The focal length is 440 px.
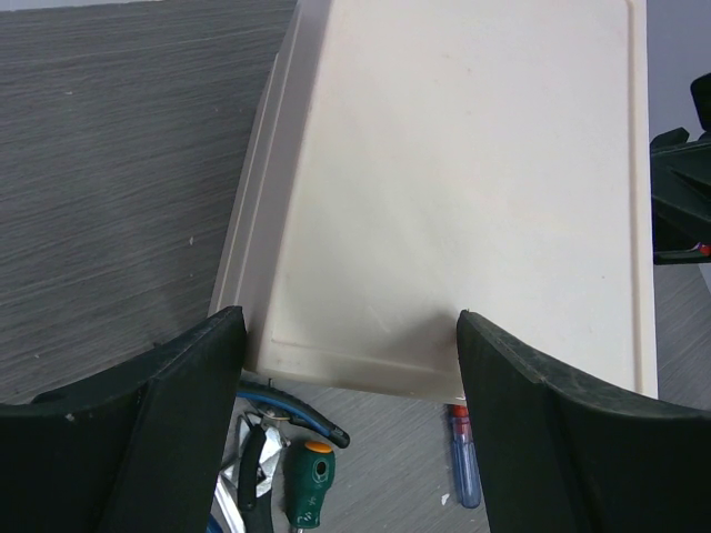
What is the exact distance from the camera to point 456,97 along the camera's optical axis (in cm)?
16.8

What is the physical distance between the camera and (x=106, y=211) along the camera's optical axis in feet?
1.075

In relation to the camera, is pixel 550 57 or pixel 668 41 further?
pixel 668 41

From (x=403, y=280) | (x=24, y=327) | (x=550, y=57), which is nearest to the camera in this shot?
(x=403, y=280)

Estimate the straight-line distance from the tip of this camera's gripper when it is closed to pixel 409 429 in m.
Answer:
0.283

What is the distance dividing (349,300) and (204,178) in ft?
0.892

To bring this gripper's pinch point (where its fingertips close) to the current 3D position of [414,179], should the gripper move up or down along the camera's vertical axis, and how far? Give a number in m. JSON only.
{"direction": "up", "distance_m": 0.048}

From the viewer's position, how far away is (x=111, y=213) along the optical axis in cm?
32.9

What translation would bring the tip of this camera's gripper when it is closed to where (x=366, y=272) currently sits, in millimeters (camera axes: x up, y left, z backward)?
(16, -5, 11)

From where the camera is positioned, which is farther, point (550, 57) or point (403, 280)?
point (550, 57)

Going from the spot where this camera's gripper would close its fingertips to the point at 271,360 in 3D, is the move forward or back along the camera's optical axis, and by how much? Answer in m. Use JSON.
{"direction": "back", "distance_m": 0.027}

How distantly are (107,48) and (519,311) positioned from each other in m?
0.375

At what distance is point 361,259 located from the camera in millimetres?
139

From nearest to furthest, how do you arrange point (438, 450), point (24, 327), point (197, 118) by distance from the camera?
1. point (24, 327)
2. point (197, 118)
3. point (438, 450)

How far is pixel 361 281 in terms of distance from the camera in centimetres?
13.8

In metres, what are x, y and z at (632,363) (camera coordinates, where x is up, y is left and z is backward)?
(-0.040, -0.117, -0.182)

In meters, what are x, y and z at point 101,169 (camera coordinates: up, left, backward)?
(0.076, 0.195, -0.331)

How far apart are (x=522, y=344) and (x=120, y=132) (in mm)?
349

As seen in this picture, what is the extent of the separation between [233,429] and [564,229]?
0.278 meters

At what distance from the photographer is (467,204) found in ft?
0.529

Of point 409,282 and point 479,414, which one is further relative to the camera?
point 409,282

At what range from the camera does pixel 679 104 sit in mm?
625

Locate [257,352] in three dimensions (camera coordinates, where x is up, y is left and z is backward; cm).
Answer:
(-2.4, 2.8, -12.5)

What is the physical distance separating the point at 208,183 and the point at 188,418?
296mm

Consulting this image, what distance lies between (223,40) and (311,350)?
0.363 m

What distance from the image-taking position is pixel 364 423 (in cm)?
38.0

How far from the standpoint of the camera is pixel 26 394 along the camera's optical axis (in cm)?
28.9
